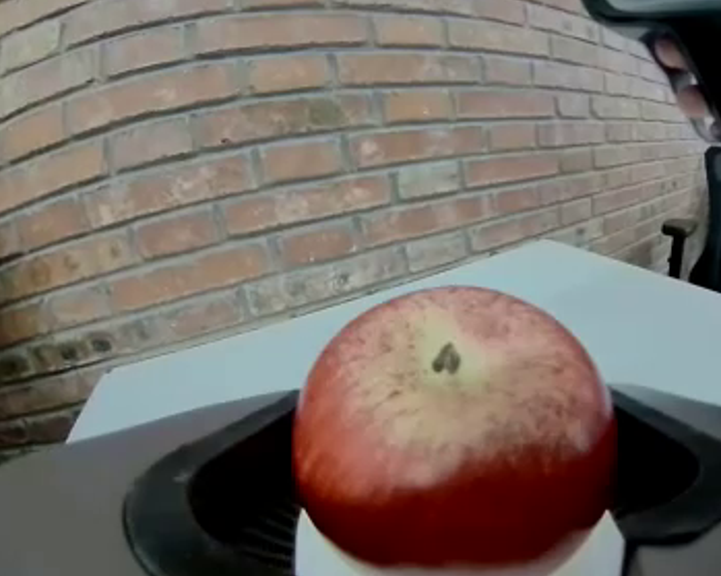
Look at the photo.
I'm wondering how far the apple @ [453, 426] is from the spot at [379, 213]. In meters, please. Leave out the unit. 0.401
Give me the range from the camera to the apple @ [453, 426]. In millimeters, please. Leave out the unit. 69
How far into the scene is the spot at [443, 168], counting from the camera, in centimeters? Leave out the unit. 44.2
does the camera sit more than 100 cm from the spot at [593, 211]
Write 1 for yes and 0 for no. 0
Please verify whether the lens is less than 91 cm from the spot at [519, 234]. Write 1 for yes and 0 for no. 1
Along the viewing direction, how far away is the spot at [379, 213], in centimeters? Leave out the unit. 44.4
